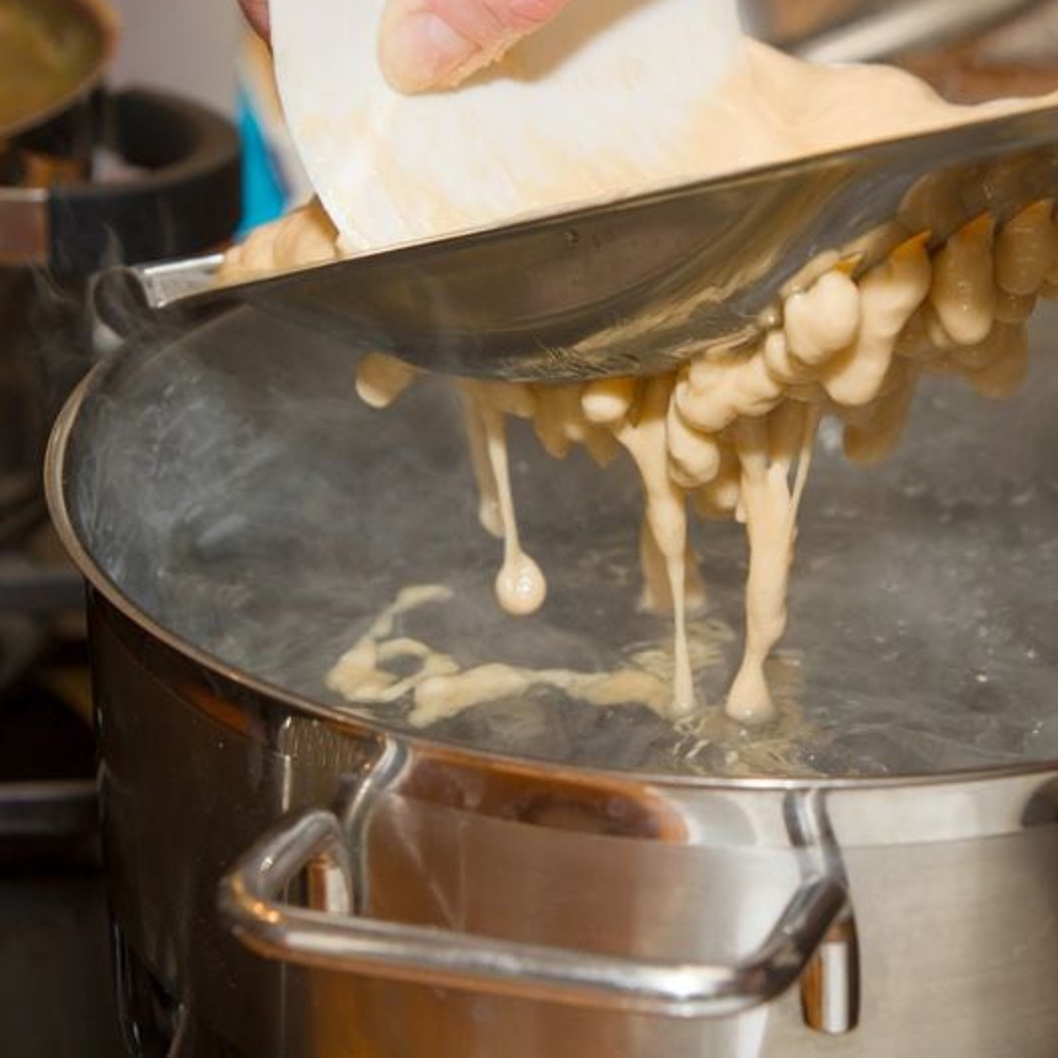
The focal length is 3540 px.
Q1. The metal tool handle located at x=502, y=954: how long? In m, please. No need to be exact.
A1. 0.09 m

Q2. Can you see whether the white plastic scraper or the metal tool handle located at x=502, y=954 is farther from the camera?
A2. The white plastic scraper

